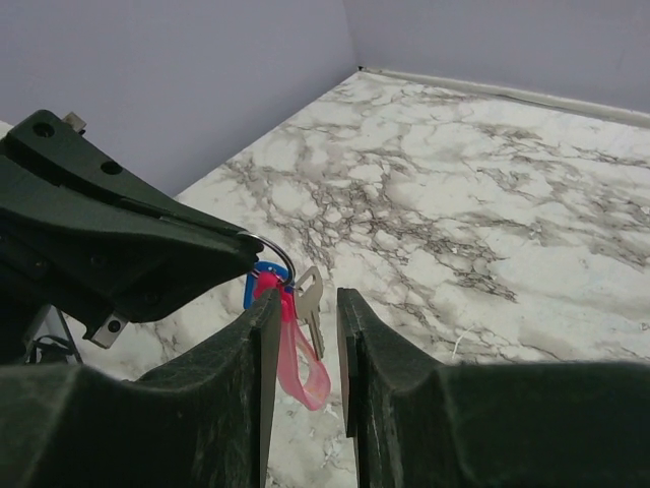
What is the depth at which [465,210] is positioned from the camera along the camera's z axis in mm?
495

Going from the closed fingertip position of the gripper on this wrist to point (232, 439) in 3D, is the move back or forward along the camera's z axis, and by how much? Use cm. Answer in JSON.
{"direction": "back", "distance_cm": 8.0}

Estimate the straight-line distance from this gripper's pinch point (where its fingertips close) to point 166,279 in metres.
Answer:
0.080

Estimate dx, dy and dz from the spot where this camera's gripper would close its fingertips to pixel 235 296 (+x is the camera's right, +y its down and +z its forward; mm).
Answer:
(-108, 45, 351)

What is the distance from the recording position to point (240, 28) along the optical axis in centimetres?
70.2

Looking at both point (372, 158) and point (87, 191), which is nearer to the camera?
point (87, 191)

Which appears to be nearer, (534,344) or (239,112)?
(534,344)

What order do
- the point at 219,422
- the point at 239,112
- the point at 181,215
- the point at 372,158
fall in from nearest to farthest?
the point at 219,422
the point at 181,215
the point at 372,158
the point at 239,112

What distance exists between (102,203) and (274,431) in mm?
282

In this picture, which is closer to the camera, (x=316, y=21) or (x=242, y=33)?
(x=242, y=33)

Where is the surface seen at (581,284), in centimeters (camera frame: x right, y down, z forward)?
(25.0, 3.8, 38.9)

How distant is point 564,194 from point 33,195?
51.0 cm

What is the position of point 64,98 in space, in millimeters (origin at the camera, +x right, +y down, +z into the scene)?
(-384, -216, 578)

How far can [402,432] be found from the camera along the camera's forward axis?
5.0cm

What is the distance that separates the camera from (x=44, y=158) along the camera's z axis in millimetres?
169

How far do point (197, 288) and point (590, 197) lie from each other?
1.519 feet

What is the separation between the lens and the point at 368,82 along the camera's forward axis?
804 mm

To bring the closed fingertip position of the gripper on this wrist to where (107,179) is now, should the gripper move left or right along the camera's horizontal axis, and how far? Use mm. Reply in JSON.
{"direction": "left", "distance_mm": 91}

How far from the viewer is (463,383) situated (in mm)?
33

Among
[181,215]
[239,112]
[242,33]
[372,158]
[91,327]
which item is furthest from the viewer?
[239,112]

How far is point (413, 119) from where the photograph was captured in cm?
66.9

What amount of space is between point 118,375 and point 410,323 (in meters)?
0.342

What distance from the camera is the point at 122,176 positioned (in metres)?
0.180

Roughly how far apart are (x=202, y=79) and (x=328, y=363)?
549mm

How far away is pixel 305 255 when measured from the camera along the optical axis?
1.692ft

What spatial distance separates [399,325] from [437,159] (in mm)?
281

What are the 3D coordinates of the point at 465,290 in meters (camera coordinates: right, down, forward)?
(0.146, 0.047, 0.419)
